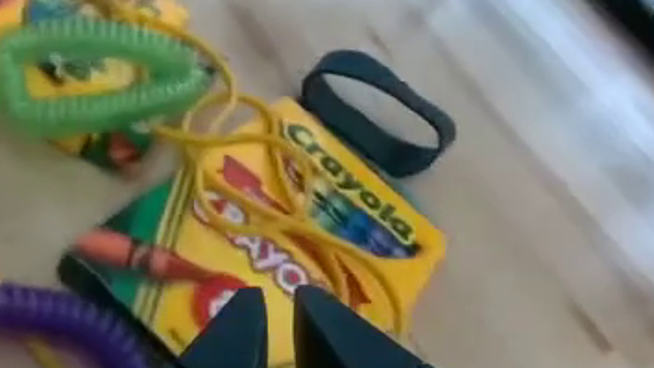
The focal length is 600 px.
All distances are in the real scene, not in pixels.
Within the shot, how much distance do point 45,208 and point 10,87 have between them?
0.030 metres

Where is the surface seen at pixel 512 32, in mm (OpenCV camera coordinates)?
(103, -85, 366)

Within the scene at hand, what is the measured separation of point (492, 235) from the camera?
23.5 cm

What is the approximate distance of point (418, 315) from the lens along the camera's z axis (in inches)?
7.44

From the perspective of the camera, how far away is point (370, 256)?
0.172 metres

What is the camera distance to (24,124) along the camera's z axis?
137 millimetres

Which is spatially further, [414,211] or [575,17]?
[575,17]

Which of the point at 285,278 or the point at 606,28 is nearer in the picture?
the point at 285,278

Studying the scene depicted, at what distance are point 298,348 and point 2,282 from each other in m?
0.064

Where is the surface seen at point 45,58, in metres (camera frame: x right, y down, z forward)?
(-0.073, -0.033, 0.149)

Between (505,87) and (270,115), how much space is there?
165 mm

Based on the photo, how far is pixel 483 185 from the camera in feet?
0.828

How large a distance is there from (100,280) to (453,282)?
121 mm

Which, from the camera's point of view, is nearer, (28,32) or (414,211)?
(28,32)

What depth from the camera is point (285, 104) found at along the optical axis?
7.95 inches

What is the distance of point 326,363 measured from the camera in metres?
0.083

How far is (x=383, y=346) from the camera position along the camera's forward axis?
81mm

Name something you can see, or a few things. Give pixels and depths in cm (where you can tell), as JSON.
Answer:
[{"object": "thin yellow rubber band", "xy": [285, 187]}, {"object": "crayon box", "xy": [242, 230], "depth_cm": 15.5}]
